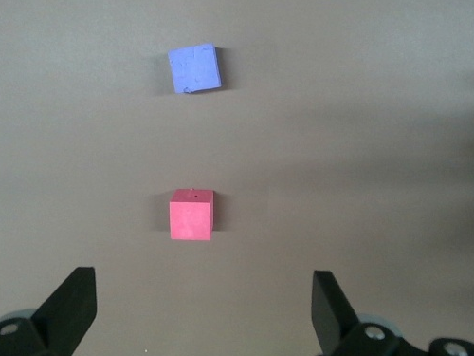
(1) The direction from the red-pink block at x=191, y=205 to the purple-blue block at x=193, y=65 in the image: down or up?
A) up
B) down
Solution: A) up
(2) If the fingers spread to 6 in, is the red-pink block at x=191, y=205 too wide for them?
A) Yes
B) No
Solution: B) No
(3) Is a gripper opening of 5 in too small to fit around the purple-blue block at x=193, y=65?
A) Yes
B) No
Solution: B) No
